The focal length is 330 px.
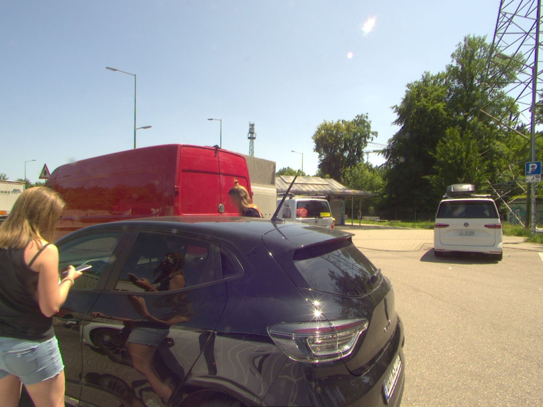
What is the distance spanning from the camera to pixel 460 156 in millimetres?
31206

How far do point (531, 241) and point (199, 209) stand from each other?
16.5 m

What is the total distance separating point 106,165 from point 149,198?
1.61m

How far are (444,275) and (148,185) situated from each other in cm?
677

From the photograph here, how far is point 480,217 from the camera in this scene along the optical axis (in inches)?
381

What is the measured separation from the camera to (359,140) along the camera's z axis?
6322 centimetres

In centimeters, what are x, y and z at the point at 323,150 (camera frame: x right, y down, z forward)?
(980, -956, 6294)

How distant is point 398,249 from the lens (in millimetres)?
13588

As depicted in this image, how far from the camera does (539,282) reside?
6994mm

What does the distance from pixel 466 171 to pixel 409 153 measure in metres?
19.0

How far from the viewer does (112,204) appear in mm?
5845

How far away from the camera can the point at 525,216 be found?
116 ft

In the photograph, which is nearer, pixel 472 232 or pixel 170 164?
pixel 170 164

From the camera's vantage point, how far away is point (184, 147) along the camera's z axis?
16.8 feet

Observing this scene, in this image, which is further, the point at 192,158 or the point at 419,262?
the point at 419,262

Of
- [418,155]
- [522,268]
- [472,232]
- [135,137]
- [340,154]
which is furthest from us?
[340,154]

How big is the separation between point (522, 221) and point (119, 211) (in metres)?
41.9

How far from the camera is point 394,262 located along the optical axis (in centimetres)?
979

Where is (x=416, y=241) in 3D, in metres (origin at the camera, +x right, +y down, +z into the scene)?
(7.16, 1.81, 16.31)

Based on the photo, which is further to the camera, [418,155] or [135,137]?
[418,155]

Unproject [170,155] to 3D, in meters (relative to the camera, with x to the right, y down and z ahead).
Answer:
(-1.53, -0.69, 5.09)

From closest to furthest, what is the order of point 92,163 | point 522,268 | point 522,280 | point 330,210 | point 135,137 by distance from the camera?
point 92,163 → point 522,280 → point 522,268 → point 330,210 → point 135,137

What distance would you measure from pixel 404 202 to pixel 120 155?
53.7 m
